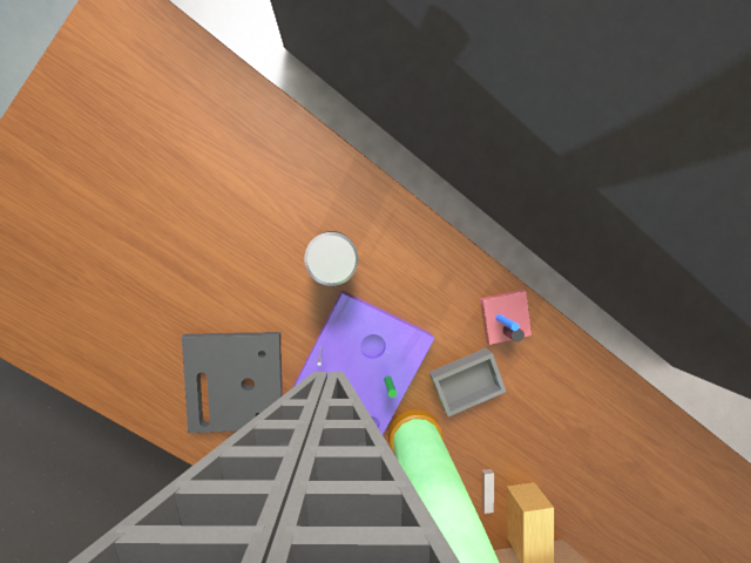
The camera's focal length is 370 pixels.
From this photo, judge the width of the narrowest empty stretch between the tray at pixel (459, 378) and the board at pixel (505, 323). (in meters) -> About 0.010 metres
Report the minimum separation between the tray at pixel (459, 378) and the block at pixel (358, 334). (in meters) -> About 0.030 metres
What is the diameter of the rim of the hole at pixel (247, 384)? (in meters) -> About 0.020 metres
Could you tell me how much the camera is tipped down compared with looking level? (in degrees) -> About 80 degrees
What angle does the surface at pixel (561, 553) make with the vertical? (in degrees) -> About 18 degrees
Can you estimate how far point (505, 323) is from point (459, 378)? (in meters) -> About 0.127 metres
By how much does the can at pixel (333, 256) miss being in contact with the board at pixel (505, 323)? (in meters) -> About 0.217 metres
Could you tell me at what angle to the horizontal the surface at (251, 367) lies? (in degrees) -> About 0 degrees
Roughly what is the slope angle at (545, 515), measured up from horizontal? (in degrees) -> About 1 degree
